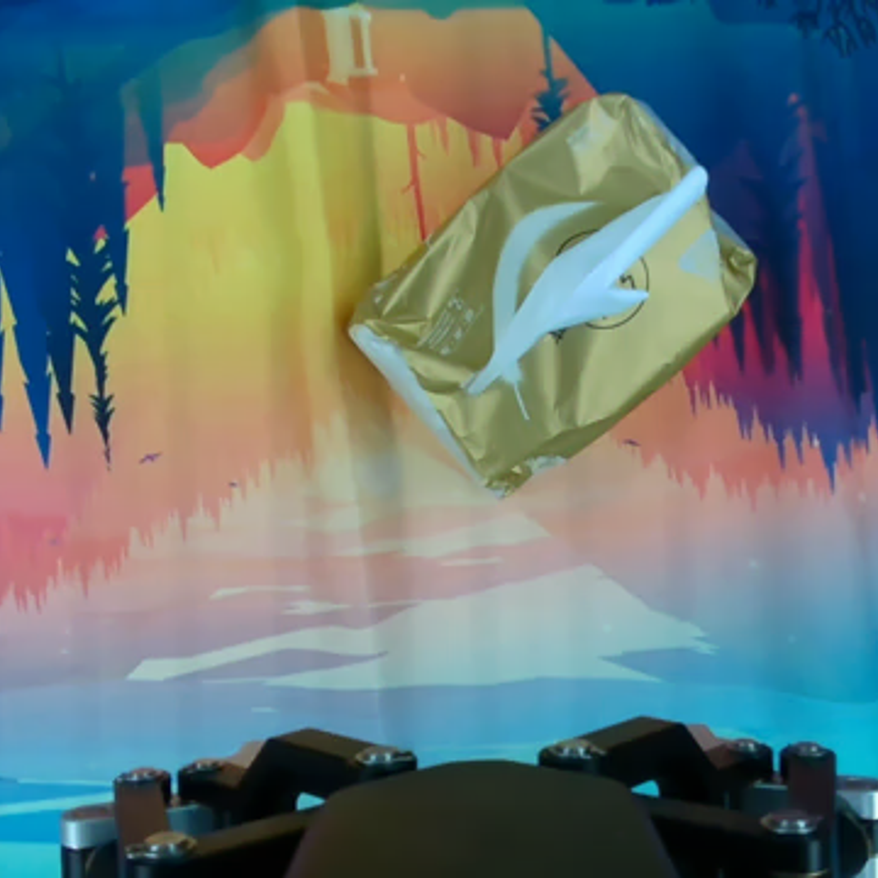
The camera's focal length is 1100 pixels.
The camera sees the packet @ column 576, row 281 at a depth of 35.3 centimeters.
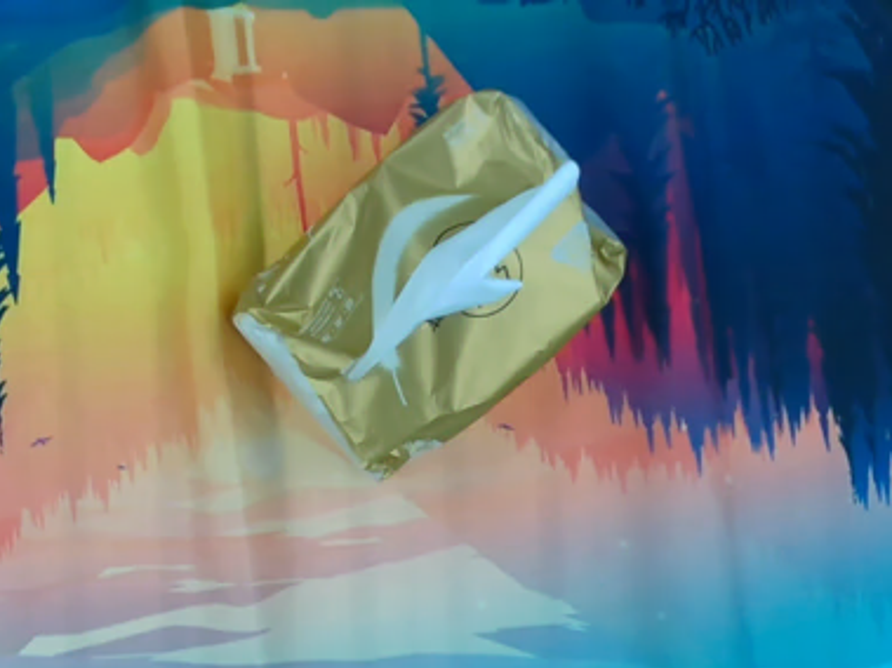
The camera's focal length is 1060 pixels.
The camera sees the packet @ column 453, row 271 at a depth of 35.5 centimeters.
